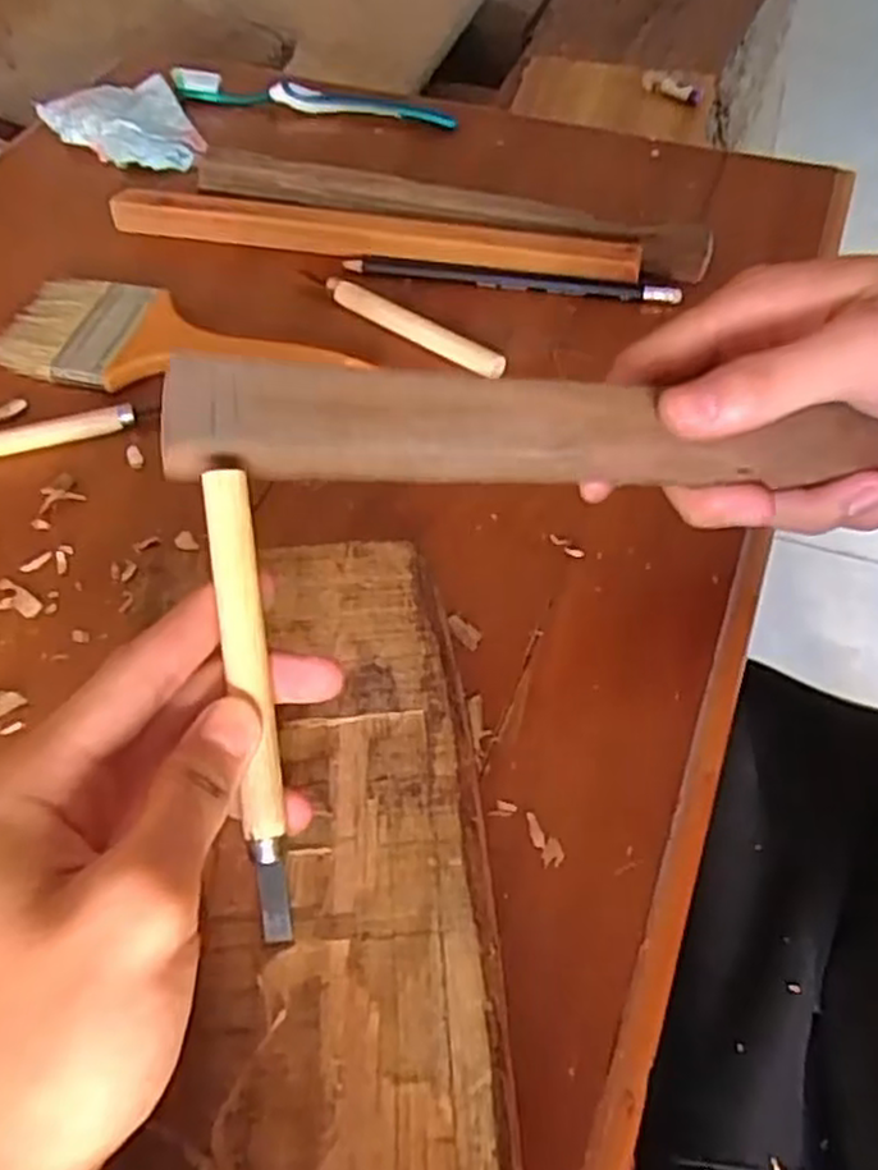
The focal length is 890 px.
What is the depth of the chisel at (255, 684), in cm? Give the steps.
Opposite edges: (221, 463), (278, 944)
Real size across the line of sight ~ 13.2 cm
Apparent size = sqrt((278 - 221)**2 + (944 - 463)**2) = 484 px
Depth = focal length * real size / apparent size = 890 * 13.2 / 484 = 24.3 cm
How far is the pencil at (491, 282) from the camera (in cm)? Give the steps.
Opposite edges: (343, 265), (684, 297)
Real size across the line of sight ~ 17.6 cm
Apparent size = sqrt((684 - 343)**2 + (297 - 265)**2) = 342 px
Depth = focal length * real size / apparent size = 890 * 17.6 / 342 = 45.8 cm
